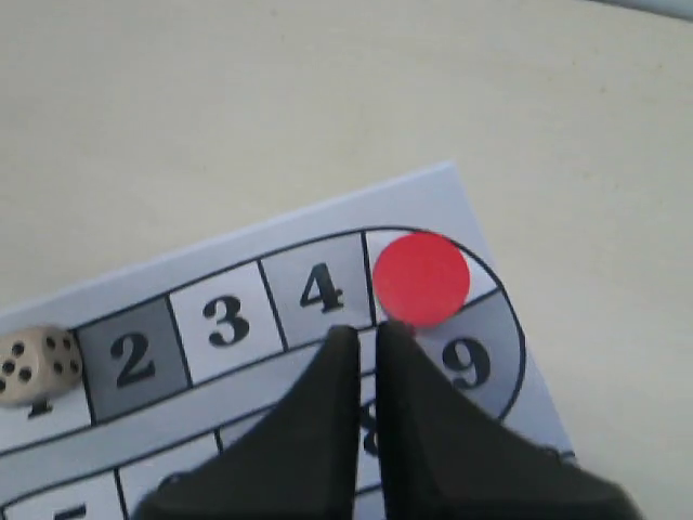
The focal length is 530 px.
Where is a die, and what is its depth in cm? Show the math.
Position in the image: (39, 356)
Opposite edges: (41, 326), (41, 400)
Size in pixels = 400 - 326 = 74 px
Physical size: about 3.1 cm
Depth = focal length * physical size / size in pixels = 530 * 3.1 / 74 = 22.2 cm
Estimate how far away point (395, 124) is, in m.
0.260
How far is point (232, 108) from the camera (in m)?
0.271
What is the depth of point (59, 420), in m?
0.242
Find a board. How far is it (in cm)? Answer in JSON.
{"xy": [196, 338], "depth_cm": 24.5}
